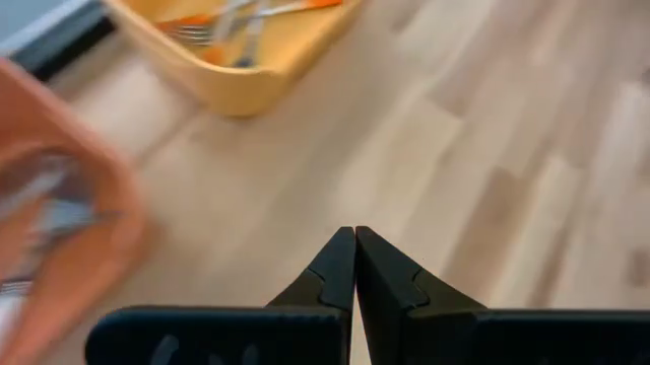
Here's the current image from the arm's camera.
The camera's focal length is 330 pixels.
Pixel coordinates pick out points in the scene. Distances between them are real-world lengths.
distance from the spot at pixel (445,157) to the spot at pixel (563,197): 12 centimeters.
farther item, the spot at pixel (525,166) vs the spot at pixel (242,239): The spot at pixel (525,166).
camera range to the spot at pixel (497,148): 30 centimeters.
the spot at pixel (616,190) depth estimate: 31 centimeters.
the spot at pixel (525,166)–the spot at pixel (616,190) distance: 10 centimeters.
